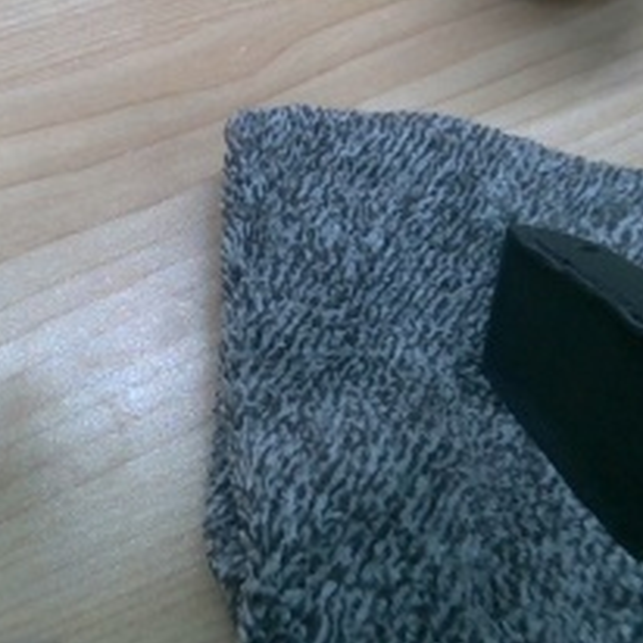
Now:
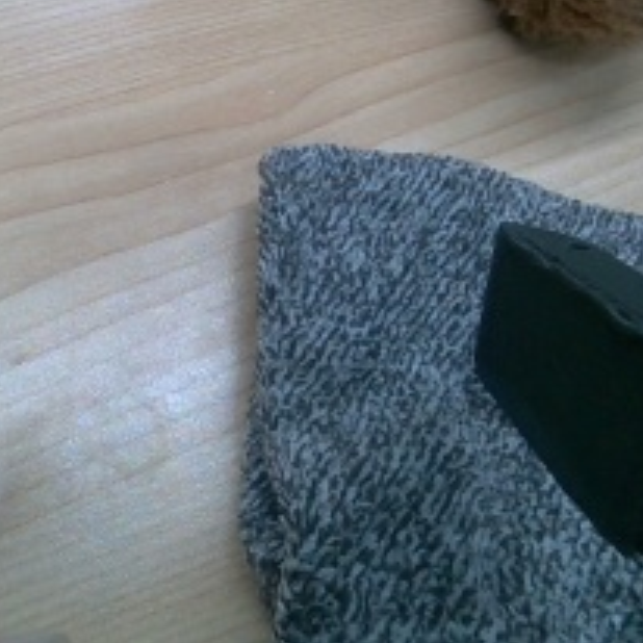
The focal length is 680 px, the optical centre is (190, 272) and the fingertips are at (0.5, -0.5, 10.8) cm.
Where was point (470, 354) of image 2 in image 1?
[463, 338]
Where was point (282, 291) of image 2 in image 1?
[248, 273]
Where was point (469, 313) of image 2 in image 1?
[459, 289]
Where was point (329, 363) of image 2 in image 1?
[300, 352]
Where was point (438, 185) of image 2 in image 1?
[422, 147]
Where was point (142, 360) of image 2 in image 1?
[100, 352]
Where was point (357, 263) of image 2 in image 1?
[332, 238]
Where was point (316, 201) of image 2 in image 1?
[286, 169]
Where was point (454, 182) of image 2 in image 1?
[440, 143]
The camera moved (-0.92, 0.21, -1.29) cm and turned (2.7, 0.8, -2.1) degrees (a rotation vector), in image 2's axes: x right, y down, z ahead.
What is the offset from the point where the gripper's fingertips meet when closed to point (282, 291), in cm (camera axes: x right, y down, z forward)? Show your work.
Same point in image 1: (248, 273)
Lens distortion: small
Without the rotation = (248, 273) rotated by (-2.7, -0.8, 2.1) degrees = (238, 307)
Parallax in x = 238 - 282 = -44 px
Pixels from centre = 238 - 190 = 48 px
Depth = (focal length × move right - pixels from centre × move ahead) / parallax = (680 × (-0.92) - 48 × (-1.29)) / (-44) = (-625.6 - (-61.92)) / (-44) = -563.68 / (-44) = 12.8 cm
Right of the camera = (x - centre x) × depth / focal length = (282 - 190) × 12.8 / 680 = 1.7 cm
Down from the camera = (y - centre y) × depth / focal length = (291 - 272) × 12.8 / 680 = 0.4 cm
From the fingertips = (right, down, depth) - fingertips = (1.7, 0.4, 12.8) - (0.5, -0.5, 10.8) = (1.2, 0.9, 2.0) cm
Between the fingers? no
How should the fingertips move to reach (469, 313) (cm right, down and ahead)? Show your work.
Same point in image 1: (459, 289)
Lens distortion: small
Without the rotation = (459, 289) rotated by (-2.7, -0.8, 2.1) degrees = (447, 331)
Parallax in x = 447 - 469 = -22 px
Pixels from centre = 447 - 190 = 257 px
Depth = (focal length × move right - pixels from centre × move ahead) / parallax = (680 × (-0.92) - 257 × (-1.29)) / (-22) = (-625.6 - (-331.53)) / (-22) = -294.07 / (-22) = 13.4 cm
Right of the camera = (x - centre x) × depth / focal length = (469 - 190) × 13.4 / 680 = 5.5 cm
Down from the camera = (y - centre y) × depth / focal length = (313 - 272) × 13.4 / 680 = 0.8 cm
From the fingertips = (right, down, depth) - fingertips = (5.5, 0.8, 13.4) - (0.5, -0.5, 10.8) = (5.0, 1.3, 2.6) cm
Between the fingers? no
